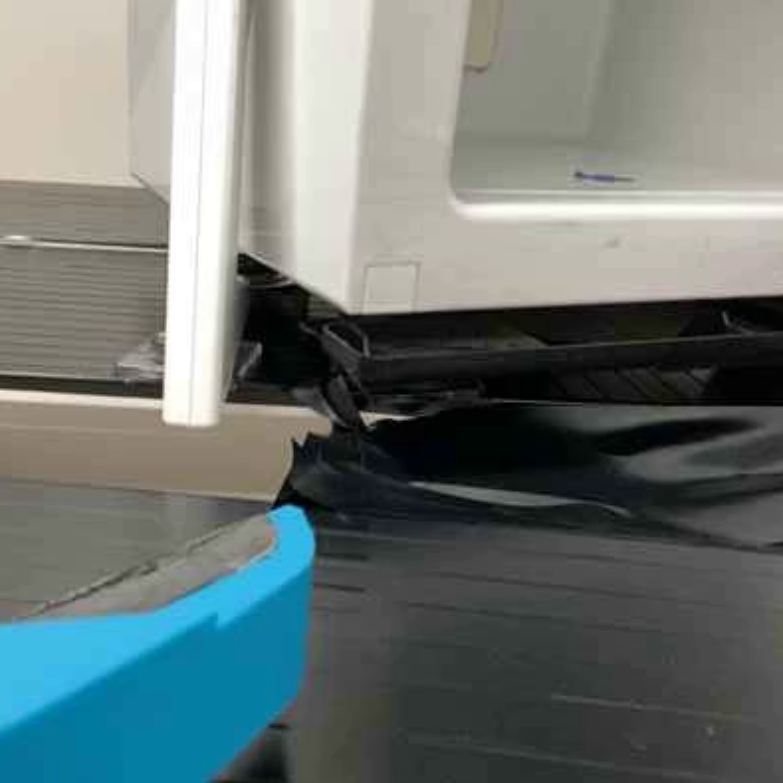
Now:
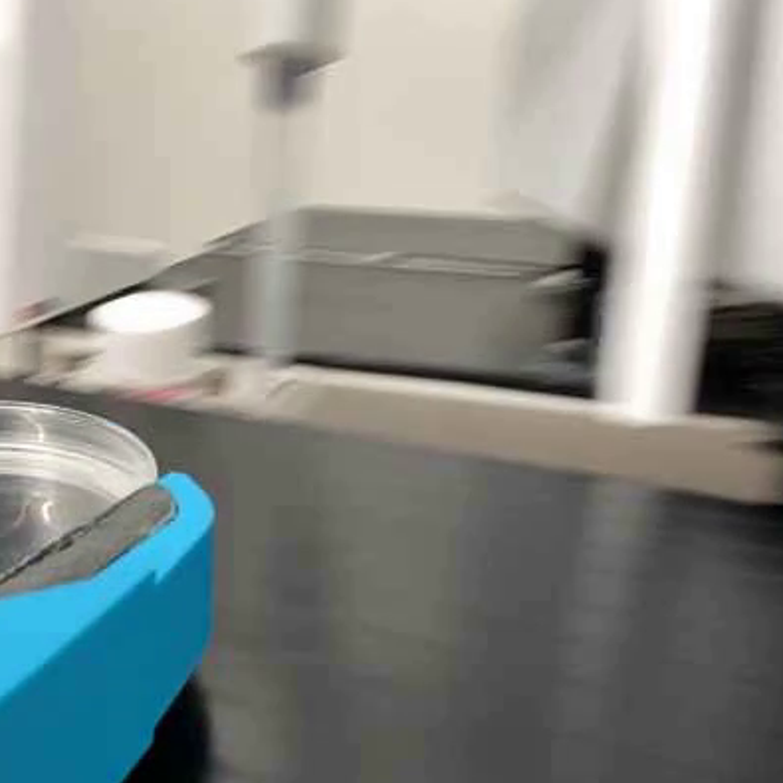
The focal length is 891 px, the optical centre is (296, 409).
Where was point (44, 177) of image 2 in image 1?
out of view
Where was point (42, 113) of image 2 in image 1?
out of view
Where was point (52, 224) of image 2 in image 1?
out of view
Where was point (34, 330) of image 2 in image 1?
out of view
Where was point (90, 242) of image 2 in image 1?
out of view
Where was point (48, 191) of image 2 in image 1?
out of view
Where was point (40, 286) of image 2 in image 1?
out of view
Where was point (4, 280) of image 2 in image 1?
out of view
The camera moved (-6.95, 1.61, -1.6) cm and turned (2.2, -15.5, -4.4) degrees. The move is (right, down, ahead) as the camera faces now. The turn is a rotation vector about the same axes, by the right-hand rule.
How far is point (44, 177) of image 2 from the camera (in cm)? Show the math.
In image 1: out of view, so can't triangulate
Depth ~ 45.4 cm
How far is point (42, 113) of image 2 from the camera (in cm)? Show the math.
In image 1: out of view, so can't triangulate
Depth ~ 44.4 cm
